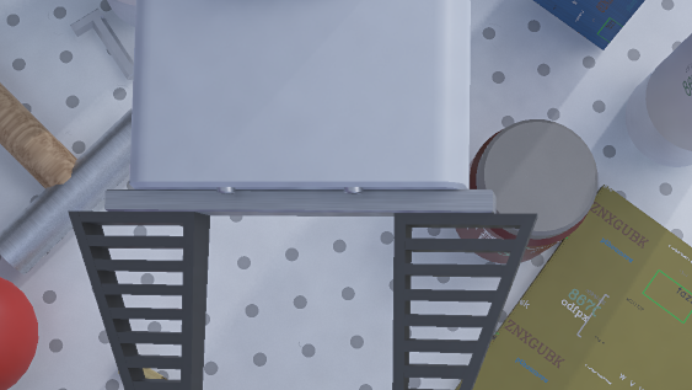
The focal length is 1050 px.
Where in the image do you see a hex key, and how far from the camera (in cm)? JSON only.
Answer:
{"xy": [107, 39], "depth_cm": 62.9}

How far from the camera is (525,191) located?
20.70 inches

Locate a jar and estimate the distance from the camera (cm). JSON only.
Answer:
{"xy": [535, 182], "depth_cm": 52.7}

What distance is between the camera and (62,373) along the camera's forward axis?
0.599m

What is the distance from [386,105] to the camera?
265 mm

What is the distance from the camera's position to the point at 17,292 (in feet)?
1.863

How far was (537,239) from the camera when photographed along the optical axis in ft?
1.766

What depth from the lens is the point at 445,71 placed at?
0.264 m

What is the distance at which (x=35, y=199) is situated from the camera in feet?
1.961
